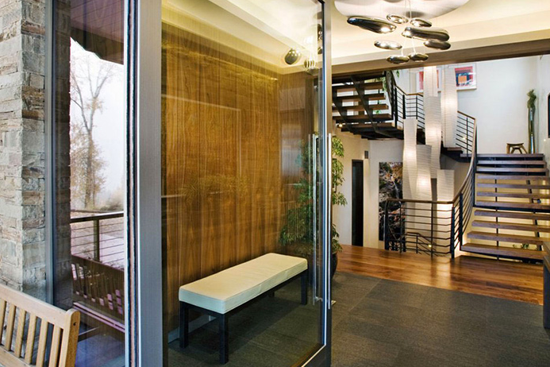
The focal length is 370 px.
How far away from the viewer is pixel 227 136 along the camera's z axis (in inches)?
71.6

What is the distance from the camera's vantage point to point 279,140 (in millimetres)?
2156

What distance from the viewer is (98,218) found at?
65.5 inches

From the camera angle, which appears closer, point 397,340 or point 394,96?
point 397,340

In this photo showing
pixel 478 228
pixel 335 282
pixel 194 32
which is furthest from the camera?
pixel 478 228

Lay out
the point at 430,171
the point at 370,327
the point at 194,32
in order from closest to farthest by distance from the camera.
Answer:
the point at 194,32, the point at 370,327, the point at 430,171

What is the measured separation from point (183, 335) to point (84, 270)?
1.98ft

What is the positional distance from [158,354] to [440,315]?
9.40 feet

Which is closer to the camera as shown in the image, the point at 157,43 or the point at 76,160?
the point at 157,43

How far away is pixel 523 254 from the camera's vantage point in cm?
515

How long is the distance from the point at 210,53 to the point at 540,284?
4.55 metres

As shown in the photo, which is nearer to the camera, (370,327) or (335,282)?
(370,327)

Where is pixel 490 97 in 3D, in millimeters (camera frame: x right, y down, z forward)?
(4899, -1973, 8273)

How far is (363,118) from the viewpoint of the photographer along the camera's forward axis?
690 centimetres

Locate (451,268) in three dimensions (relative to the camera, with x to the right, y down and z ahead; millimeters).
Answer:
(2335, 1109, 4975)

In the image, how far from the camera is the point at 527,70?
7.82 meters

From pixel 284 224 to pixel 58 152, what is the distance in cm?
126

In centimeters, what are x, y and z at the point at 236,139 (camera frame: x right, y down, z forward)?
(-19, -23, 187)

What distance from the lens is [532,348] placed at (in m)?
2.87

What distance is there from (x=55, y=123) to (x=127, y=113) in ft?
2.68

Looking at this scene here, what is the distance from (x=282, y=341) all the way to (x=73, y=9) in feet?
6.79

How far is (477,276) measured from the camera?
4651 mm

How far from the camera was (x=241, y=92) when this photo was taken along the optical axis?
190cm
